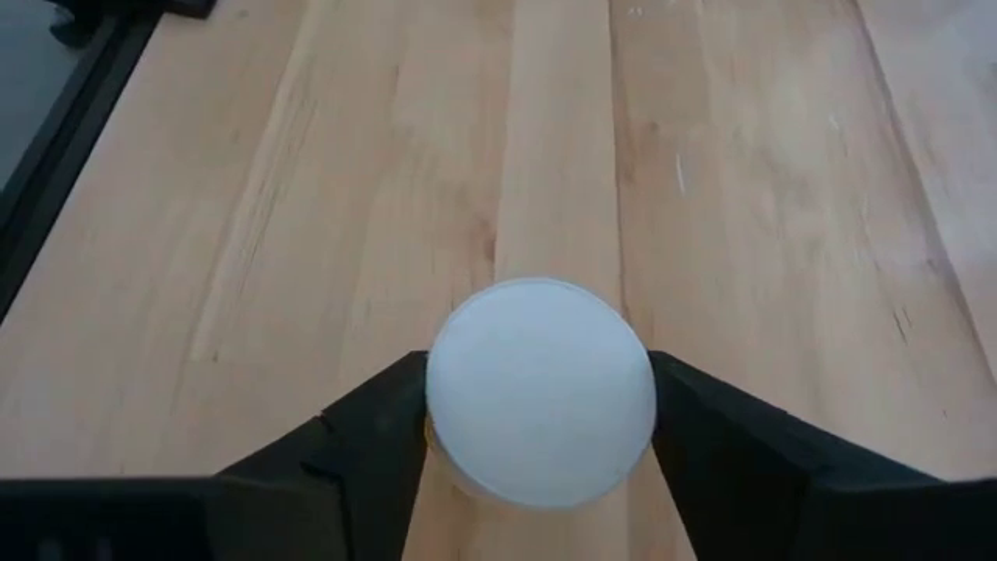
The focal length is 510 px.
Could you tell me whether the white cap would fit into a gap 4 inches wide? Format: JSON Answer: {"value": true}
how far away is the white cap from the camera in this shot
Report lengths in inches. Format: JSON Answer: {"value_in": 3.7}
